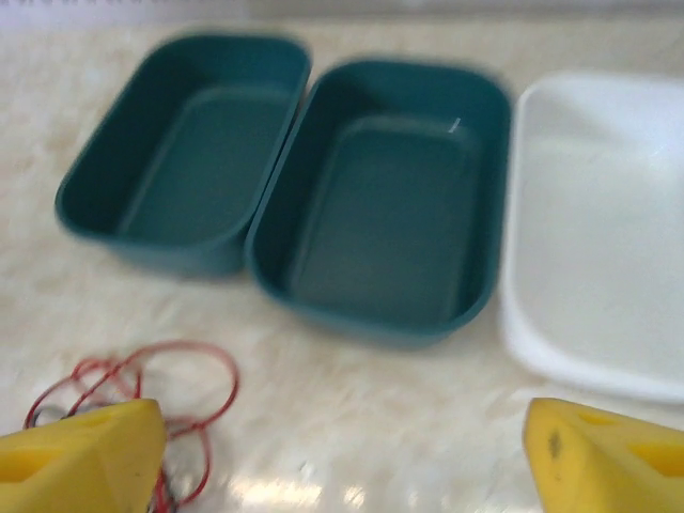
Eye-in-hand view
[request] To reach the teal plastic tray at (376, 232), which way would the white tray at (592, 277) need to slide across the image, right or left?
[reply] Left
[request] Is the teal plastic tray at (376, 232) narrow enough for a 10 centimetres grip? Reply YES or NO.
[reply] NO
